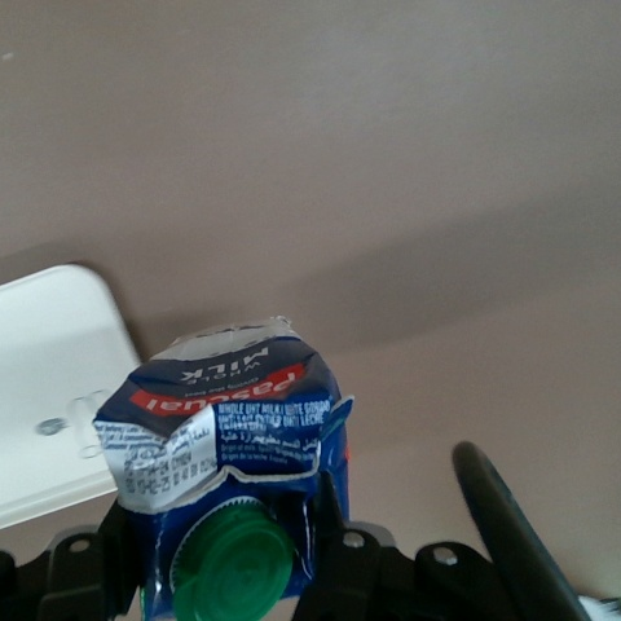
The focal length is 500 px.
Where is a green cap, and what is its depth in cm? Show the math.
Position in the image: (234, 559)
Edge pixels: (174, 559), (293, 559)
Size in pixels = 293 - 174 = 119 px
Actual size ≈ 3.0 cm
Depth = focal length × actual size / size in pixels = 500 × 3.0 / 119 = 12.6 cm
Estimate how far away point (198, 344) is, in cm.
18.9
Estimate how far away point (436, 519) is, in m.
0.53
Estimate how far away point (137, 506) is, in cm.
12.5
